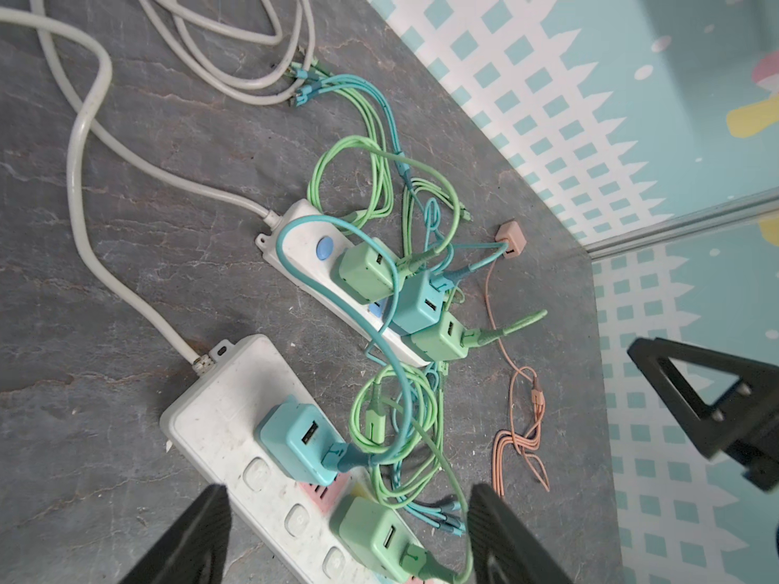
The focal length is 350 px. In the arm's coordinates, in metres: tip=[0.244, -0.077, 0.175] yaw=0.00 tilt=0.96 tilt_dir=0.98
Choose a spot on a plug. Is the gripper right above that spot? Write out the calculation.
Plug: at (295, 432)
Where the gripper would land: (187, 459)
Gap right in the picture ≈ 0.041 m
Gap up in the picture ≈ 0.013 m
Picture right, in the arm's axes = (cos(yaw), sin(yaw)) = (cos(0.00), sin(0.00)) = (1.000, 0.000)
Picture up, in the arm's axes = (-sin(yaw), cos(yaw)) = (0.000, 1.000)
Move = gap right × picture right + gap up × picture up = 0.041 × (1.000, 0.000) + 0.013 × (0.000, 1.000) = (0.041, 0.013) m
Goal = tip + move = (0.244, -0.077) + (0.041, 0.013) = (0.285, -0.064) m
Distance to move = √(0.041² + 0.013²) = 0.043 m
Lined up (within 0.02 m)? 0.043 ≥ 0.02, so no
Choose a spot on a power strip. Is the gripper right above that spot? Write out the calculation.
Power strip: at (214, 415)
Where the gripper would land: (187, 459)
Gap right in the picture ≈ 0.012 m
Gap up in the picture ≈ 0.022 m
Picture right, in the arm's axes = (cos(yaw), sin(yaw)) = (cos(0.00), sin(0.00)) = (1.000, 0.000)
Picture up, in the arm's axes = (-sin(yaw), cos(yaw)) = (0.000, 1.000)
Move = gap right × picture right + gap up × picture up = 0.012 × (1.000, 0.000) + 0.022 × (0.000, 1.000) = (0.012, 0.022) m
Goal = tip + move = (0.244, -0.077) + (0.012, 0.022) = (0.256, -0.055) m
Distance to move = √(0.012² + 0.022²) = 0.025 m
Lined up (within 0.02 m)? 0.025 ≥ 0.02, so no
